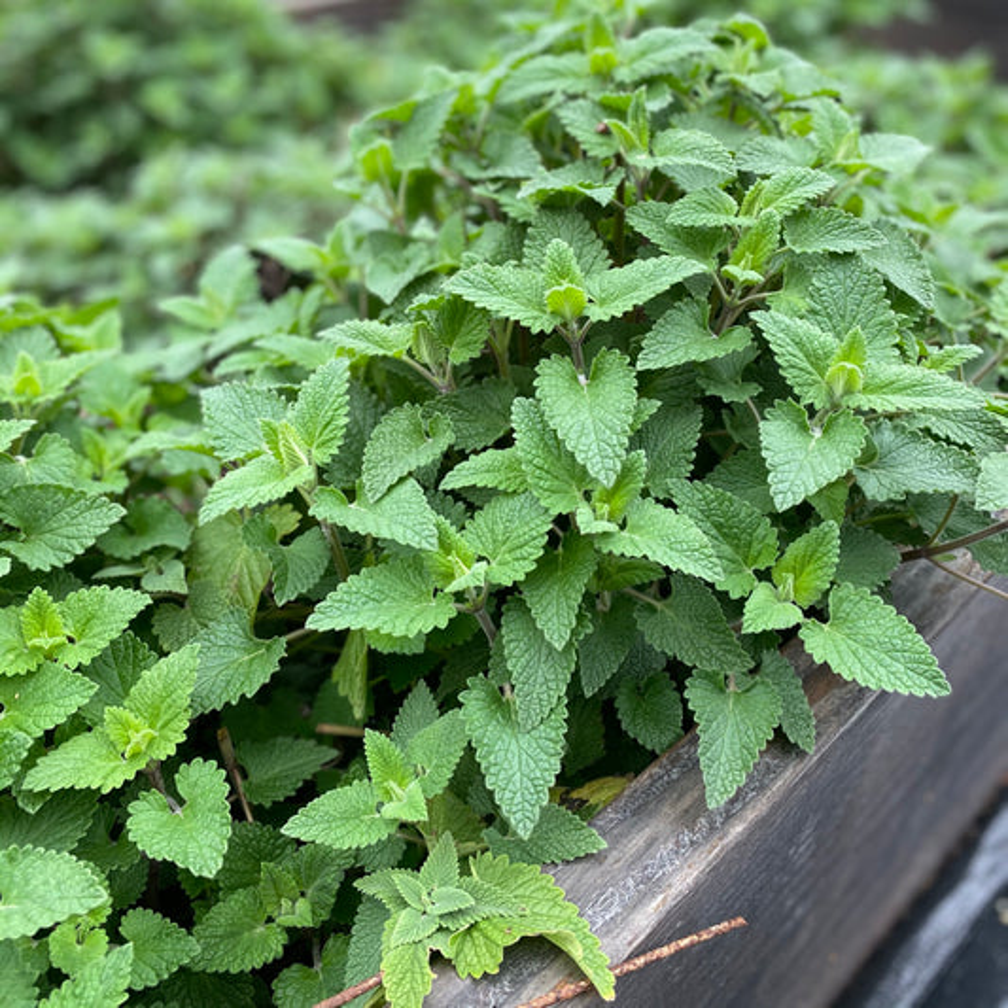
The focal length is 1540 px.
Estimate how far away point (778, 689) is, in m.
0.652
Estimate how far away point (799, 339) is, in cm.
64.3
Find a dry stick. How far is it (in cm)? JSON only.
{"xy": [233, 770], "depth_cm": 70.3}
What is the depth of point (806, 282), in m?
0.680
